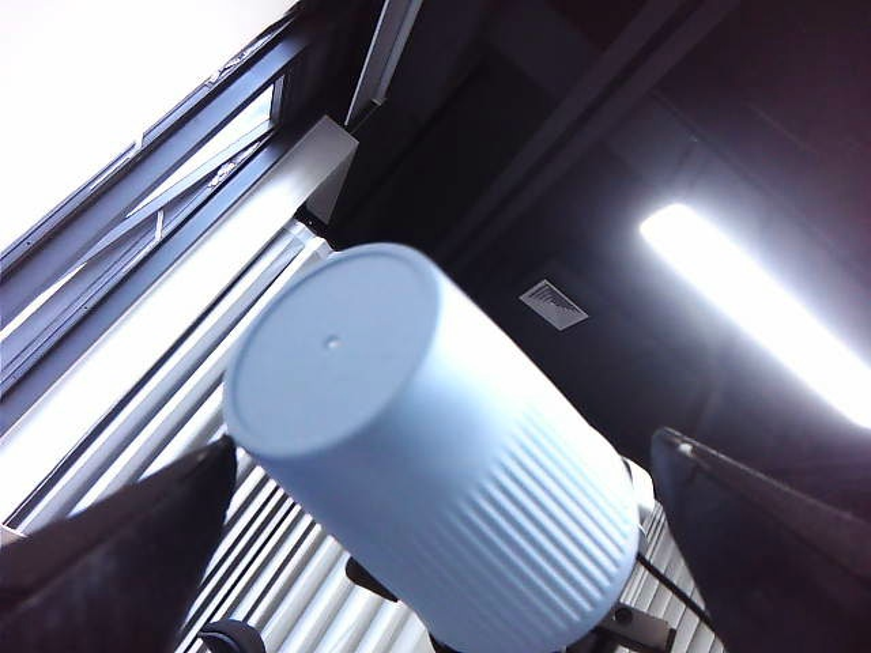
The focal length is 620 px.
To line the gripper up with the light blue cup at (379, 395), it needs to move 0.5 in to the left.
